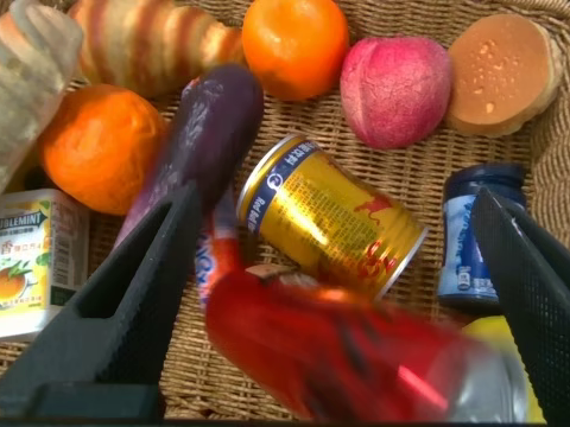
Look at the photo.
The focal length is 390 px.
### Set the gripper width for the pink apple at x=397, y=88: how wide is it? Report lengths in cm.
6.6 cm

### whats closer to the camera the bun at x=505, y=72 or the gum box at x=12, y=267
the gum box

